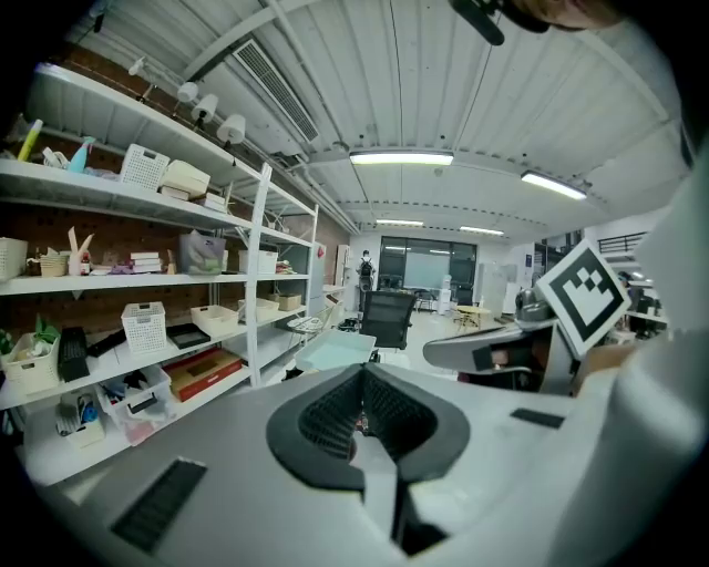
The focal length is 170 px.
When pixel (348, 129) and pixel (391, 183) are compared by distance to the camera, the closer is pixel (348, 129).
From the lens, pixel (319, 156) is about two hundred fifteen centimetres away.
The z-distance from the camera to pixel (278, 142) is one hundred fifty-two centimetres.
The camera depth at pixel (319, 265) is two hundred fifty-seven centimetres.
